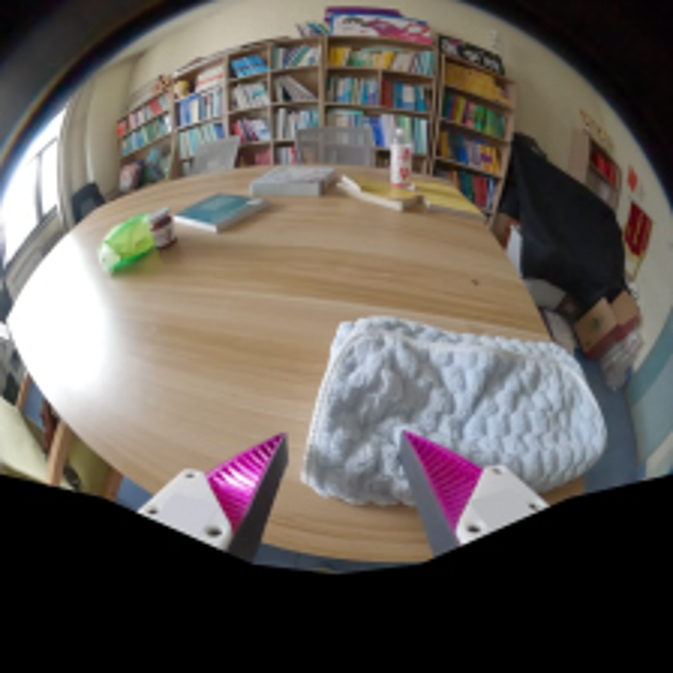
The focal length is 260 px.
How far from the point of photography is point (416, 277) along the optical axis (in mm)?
394

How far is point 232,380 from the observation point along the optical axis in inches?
10.48

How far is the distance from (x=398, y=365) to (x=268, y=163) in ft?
7.159

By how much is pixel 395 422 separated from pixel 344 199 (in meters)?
0.599

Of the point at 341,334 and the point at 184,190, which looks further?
the point at 184,190

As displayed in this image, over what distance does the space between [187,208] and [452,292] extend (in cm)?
70.2

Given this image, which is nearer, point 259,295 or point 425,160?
point 259,295

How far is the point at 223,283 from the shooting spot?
0.378 meters

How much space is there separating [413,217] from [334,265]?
293mm

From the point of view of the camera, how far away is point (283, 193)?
64.5 cm

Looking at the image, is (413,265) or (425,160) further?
(425,160)

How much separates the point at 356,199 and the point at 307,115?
1.553 meters

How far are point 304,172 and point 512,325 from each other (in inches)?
27.65

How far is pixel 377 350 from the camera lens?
0.243 m

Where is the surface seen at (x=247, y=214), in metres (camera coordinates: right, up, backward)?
(-0.211, 0.287, -0.551)

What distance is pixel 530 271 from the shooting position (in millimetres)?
1331

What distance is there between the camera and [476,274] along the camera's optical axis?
16.21 inches

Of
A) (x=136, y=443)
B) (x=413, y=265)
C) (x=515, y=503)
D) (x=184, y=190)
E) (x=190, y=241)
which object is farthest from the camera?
(x=184, y=190)

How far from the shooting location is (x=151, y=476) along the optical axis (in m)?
0.181

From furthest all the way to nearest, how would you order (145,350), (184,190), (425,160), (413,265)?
(425,160) → (184,190) → (413,265) → (145,350)

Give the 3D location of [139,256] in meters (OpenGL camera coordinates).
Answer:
(-0.450, 0.181, -0.451)

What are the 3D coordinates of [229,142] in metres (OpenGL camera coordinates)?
(-0.862, 1.557, -1.541)

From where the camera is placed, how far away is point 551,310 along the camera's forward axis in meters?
1.434
